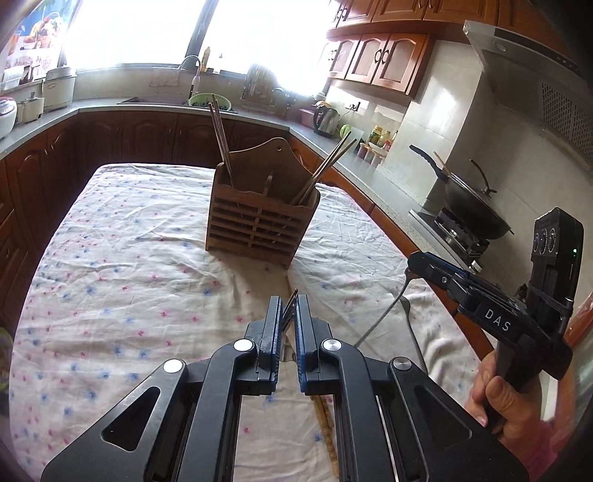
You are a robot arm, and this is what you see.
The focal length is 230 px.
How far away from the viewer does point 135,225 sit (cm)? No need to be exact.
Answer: about 34 cm
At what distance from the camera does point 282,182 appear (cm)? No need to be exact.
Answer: about 35 cm
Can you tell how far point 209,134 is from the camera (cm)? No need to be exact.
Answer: about 124 cm
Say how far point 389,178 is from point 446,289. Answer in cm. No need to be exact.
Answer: about 105 cm
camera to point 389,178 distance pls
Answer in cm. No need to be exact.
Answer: about 105 cm
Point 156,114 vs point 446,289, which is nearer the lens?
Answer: point 446,289
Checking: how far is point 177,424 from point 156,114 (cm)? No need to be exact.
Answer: about 147 cm
